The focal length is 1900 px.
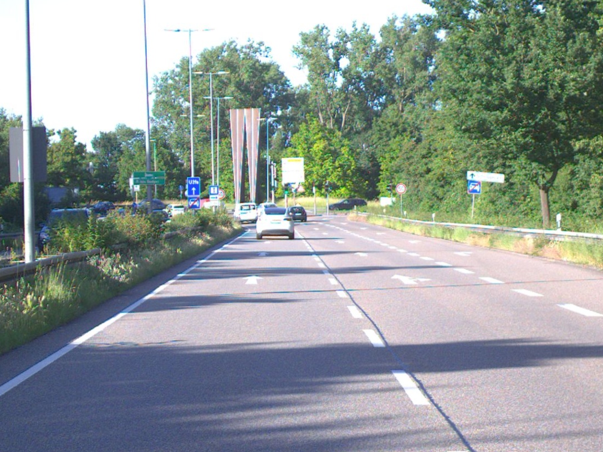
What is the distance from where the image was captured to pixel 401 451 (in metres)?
11.8

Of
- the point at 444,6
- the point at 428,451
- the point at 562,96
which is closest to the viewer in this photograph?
the point at 428,451

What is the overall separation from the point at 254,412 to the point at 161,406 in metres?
0.82

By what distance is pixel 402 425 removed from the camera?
13112 millimetres

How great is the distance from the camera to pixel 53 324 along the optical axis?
23.6m

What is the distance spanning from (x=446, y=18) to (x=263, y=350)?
50.6m

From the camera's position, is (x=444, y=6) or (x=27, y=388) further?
(x=444, y=6)

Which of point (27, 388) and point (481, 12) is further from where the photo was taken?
point (481, 12)

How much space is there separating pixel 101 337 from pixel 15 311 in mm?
1206

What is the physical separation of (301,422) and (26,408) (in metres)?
2.33

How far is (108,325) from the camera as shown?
969 inches

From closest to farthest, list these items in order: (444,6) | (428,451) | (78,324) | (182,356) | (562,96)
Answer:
(428,451), (182,356), (78,324), (562,96), (444,6)

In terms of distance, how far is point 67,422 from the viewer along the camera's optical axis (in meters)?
13.4

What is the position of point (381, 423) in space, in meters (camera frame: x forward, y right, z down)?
(13.26, 0.56, 1.37)

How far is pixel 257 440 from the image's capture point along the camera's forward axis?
40.4ft

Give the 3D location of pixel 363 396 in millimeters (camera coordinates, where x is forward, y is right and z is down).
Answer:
(15151, 495, 1352)

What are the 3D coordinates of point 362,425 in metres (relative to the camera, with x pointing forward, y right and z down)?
(13.10, 0.42, 1.36)

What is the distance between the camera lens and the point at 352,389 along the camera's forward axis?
625 inches

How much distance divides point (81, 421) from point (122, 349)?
6.86 m

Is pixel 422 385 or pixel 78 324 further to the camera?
pixel 78 324

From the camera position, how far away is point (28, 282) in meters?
26.5

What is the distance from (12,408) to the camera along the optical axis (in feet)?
47.1

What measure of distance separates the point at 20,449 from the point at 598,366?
7534 mm
